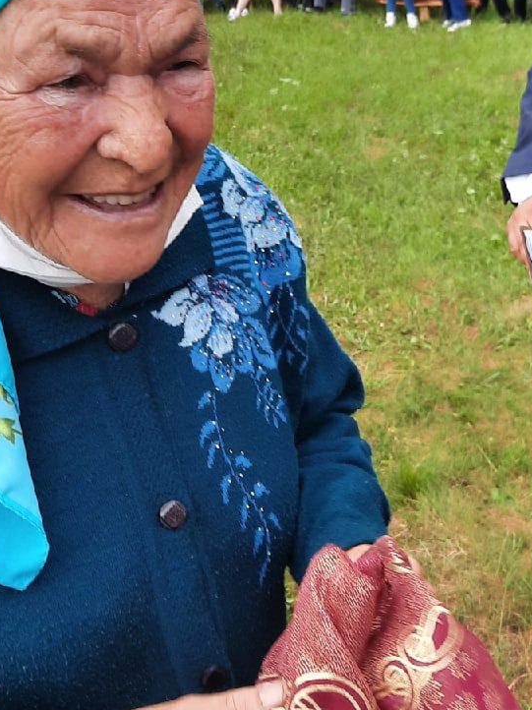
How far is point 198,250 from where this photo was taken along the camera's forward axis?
1.37 meters

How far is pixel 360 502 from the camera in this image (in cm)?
144

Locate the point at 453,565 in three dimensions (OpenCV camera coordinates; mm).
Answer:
(642, 717, 3656)

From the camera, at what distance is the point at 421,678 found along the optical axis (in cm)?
107

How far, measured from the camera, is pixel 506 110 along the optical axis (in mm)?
8310

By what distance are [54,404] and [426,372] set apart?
3.81m

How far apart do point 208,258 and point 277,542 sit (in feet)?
1.22

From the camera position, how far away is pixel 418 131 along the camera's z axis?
319 inches

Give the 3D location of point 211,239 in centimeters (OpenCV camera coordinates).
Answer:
(-7, -15, 140)

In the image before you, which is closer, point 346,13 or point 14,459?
point 14,459

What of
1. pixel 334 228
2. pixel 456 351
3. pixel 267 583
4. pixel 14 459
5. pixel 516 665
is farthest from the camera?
pixel 334 228

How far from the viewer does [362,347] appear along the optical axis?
519 centimetres

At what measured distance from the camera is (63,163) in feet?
3.72

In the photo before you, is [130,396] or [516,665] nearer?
[130,396]

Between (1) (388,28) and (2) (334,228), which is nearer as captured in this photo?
(2) (334,228)

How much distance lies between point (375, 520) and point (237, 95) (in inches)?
323

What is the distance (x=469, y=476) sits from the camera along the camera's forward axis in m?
4.15

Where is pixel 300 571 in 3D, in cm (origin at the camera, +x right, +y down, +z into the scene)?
(5, 28, 139)

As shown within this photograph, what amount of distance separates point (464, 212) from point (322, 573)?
572 centimetres

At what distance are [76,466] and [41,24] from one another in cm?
48

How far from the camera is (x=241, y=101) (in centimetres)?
906

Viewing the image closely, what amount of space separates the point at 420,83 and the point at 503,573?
6551 millimetres

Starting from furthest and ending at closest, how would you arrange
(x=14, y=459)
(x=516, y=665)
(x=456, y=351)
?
1. (x=456, y=351)
2. (x=516, y=665)
3. (x=14, y=459)
